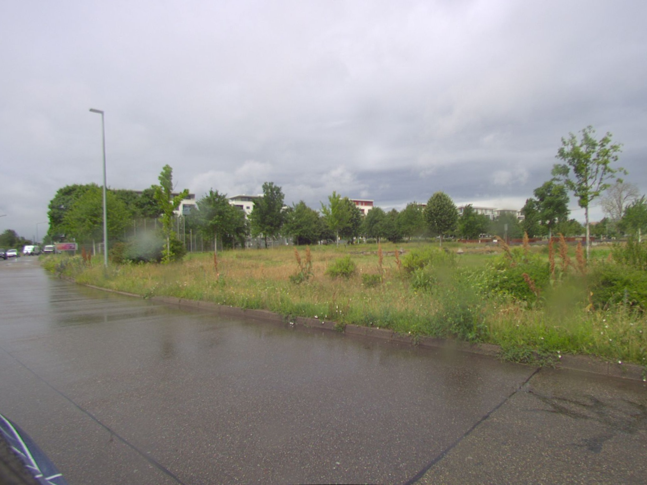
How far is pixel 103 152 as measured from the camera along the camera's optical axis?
20.6 metres

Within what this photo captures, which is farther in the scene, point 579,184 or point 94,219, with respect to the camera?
point 94,219

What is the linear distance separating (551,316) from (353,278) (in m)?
5.42

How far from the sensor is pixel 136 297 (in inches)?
538

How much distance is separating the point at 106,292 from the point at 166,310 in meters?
4.89

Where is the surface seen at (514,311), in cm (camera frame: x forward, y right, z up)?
(636, 308, -109)

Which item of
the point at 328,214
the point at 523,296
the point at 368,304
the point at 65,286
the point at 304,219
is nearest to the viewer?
the point at 523,296

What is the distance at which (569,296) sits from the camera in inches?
265

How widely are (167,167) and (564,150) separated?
18.7 metres

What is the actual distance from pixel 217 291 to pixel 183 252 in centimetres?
1663

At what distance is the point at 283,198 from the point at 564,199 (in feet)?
107

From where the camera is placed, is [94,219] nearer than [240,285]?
No

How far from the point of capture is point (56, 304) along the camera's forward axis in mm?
12267

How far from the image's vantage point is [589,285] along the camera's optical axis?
705 cm

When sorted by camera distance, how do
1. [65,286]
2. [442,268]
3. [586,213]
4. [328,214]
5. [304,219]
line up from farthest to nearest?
[304,219], [328,214], [65,286], [586,213], [442,268]

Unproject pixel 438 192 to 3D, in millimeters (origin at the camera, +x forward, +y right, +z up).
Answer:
(54628, 15717, 6586)

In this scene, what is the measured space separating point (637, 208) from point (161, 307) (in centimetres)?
6308

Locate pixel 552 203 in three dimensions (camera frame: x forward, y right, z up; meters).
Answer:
(30.16, 17.51, 2.92)

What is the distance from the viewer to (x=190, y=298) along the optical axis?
36.7 ft

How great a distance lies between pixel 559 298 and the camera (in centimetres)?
626

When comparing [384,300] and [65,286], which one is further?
[65,286]

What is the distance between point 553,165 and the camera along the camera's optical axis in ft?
56.3

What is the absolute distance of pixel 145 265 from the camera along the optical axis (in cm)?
2310
